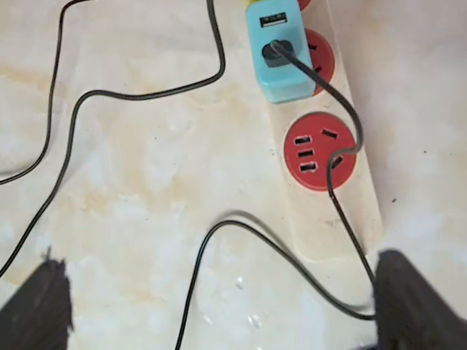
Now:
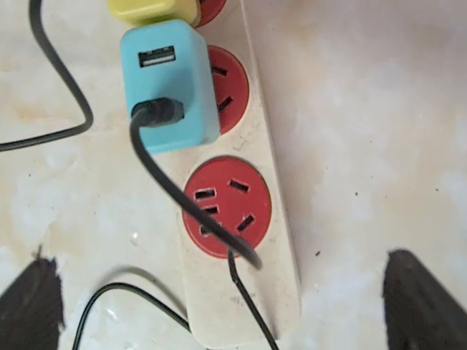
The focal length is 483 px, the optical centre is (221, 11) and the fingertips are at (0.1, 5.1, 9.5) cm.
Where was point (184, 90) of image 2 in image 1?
[296, 42]
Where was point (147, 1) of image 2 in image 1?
out of view
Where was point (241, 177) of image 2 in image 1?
[331, 128]
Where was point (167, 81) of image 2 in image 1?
[284, 35]
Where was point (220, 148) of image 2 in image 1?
[314, 106]
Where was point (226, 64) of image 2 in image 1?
[317, 41]
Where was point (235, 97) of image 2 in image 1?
[324, 67]
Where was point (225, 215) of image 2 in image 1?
[319, 156]
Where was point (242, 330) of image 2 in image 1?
[337, 246]
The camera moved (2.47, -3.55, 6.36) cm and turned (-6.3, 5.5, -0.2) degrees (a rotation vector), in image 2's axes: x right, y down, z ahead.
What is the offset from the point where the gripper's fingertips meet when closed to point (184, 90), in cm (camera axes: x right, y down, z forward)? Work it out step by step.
Same point in image 1: (296, 42)
Lens distortion: small
Without the rotation = (296, 42) rotated by (6.3, -5.5, 0.2) degrees = (249, -11)
Shift in y = -11 - 90 = -101 px
Pixels from centre = -11 - 11 = -22 px
Depth = (focal length * move down - pixels from centre * move ahead) / shift = (483 * (-3.55) - (-22) * 6.36) / (-101) = (-1714.65 - (-139.92)) / (-101) = -1574.73 / (-101) = 15.6 cm
Right of the camera = (x - centre x) * depth / focal length = (184 - 221) * 15.6 / 483 = -1.2 cm
Down from the camera = (y - centre y) * depth / focal length = (90 - 11) * 15.6 / 483 = 2.6 cm
Offset = (right, down, depth) - fingertips = (-1.2, 2.6, 15.6) - (0.1, 5.1, 9.5) = (-1.3, -2.5, 6.1) cm
Between the fingers? no
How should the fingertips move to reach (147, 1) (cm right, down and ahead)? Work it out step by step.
Same point in image 1: out of view, so can't triangulate
Depth ≈ 16.8 cm
Right of the camera = (x - centre x) * depth / focal length = (147 - 221) * 16.8 / 483 = -2.6 cm
Down from the camera = (y - centre y) * depth / focal length = (1 - 11) * 16.8 / 483 = -0.3 cm
Offset = (right, down, depth) - fingertips = (-2.6, -0.3, 16.8) - (0.1, 5.1, 9.5) = (-2.7, -5.4, 7.3) cm
Between the fingers? no
